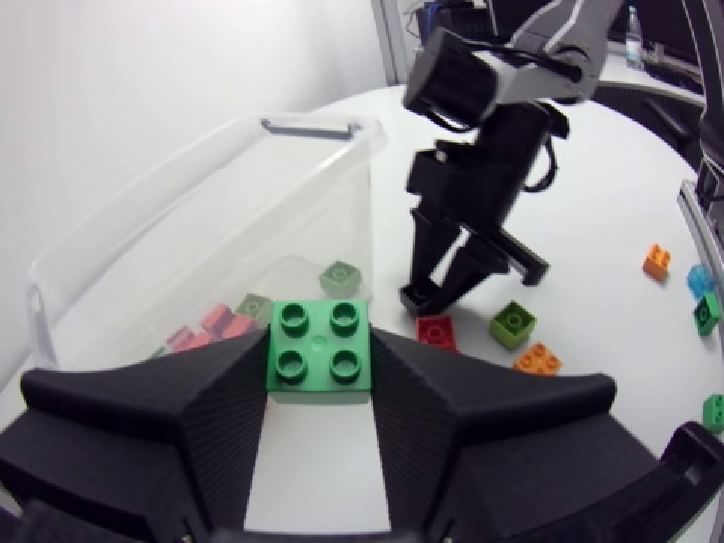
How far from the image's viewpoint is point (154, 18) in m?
0.423

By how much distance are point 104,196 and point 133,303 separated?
328 millimetres

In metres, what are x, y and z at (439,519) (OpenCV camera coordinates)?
(0.016, 0.045, 0.049)

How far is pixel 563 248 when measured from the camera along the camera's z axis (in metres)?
0.351

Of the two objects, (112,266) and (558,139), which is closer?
(112,266)

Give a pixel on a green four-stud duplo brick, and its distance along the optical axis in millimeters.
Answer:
(319, 344), 99 millimeters

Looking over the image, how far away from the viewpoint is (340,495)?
0.216 metres

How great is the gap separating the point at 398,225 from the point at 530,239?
166mm

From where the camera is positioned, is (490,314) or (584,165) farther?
(584,165)

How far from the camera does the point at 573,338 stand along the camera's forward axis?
272mm

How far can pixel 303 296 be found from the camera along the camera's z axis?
25.0 centimetres

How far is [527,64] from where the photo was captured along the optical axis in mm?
193

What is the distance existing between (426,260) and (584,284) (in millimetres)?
182

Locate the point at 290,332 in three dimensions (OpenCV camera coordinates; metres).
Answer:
(-0.021, 0.018, 0.100)

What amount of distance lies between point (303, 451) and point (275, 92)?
2.728 ft

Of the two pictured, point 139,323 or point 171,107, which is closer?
point 139,323

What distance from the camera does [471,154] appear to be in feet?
0.789

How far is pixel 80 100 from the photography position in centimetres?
36.2
